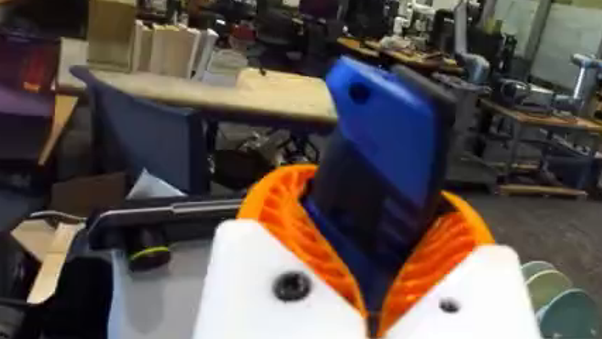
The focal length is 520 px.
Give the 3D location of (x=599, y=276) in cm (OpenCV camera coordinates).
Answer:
(173.7, 62.5, 284.4)

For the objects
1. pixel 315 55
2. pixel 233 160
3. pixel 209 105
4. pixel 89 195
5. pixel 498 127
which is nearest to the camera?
pixel 89 195

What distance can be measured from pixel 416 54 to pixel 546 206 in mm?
1570

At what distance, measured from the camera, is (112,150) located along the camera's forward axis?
5.073ft

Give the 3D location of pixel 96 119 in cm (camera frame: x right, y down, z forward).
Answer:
(-58.4, -14.7, 157.3)

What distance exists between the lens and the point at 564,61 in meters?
5.275

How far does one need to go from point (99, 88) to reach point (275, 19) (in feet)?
9.451

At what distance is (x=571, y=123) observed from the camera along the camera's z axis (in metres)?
3.466

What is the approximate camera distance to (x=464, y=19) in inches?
147.84

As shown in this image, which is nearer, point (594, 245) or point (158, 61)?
point (158, 61)

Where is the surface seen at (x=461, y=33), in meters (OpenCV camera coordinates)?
(1.207, -1.026, 3.736)

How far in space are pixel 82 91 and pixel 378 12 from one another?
3805 millimetres

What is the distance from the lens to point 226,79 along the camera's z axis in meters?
2.088

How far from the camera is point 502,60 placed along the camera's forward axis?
3950 millimetres

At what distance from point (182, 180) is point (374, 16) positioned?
13.468 feet

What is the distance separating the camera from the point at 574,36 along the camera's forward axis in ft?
17.068

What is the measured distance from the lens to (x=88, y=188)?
1.027 meters

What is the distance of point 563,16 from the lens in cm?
526.9

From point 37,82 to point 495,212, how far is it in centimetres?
297.4

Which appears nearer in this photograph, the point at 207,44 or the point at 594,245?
the point at 207,44

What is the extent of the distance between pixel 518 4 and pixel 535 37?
42.6cm

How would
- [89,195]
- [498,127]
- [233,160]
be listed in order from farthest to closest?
1. [498,127]
2. [233,160]
3. [89,195]

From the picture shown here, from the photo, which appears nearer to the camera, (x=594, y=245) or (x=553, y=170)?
(x=594, y=245)
